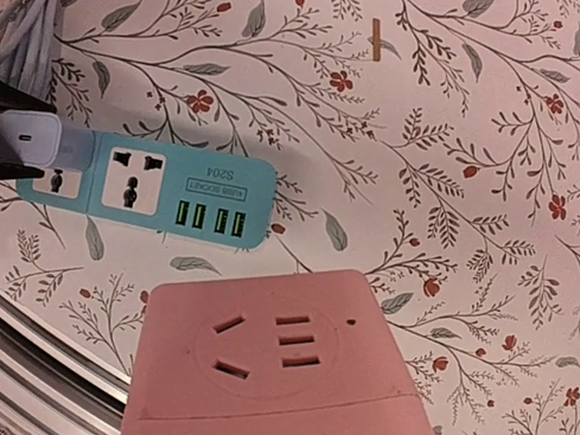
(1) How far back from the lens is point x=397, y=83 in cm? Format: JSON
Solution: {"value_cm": 24.4}
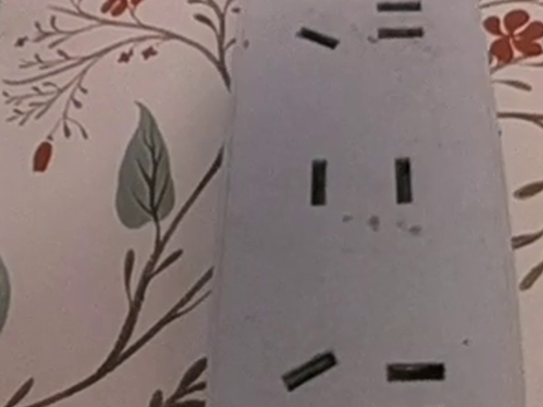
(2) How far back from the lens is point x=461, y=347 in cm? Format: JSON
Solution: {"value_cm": 7.9}
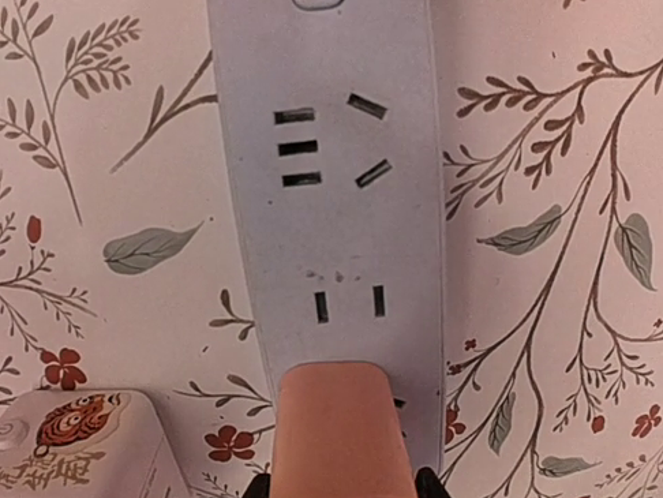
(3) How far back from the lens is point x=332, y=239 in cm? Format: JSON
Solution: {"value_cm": 9.6}
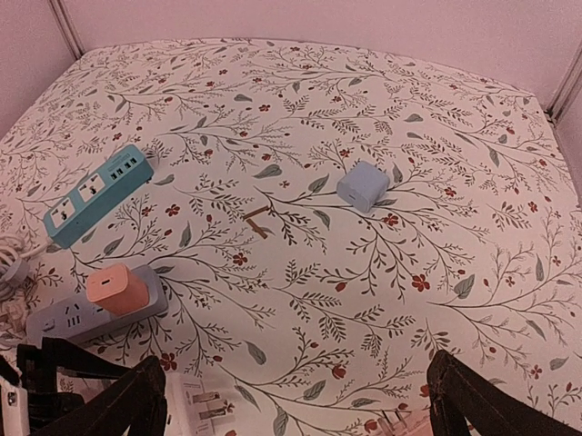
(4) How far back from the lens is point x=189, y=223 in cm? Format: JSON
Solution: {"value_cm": 32.9}
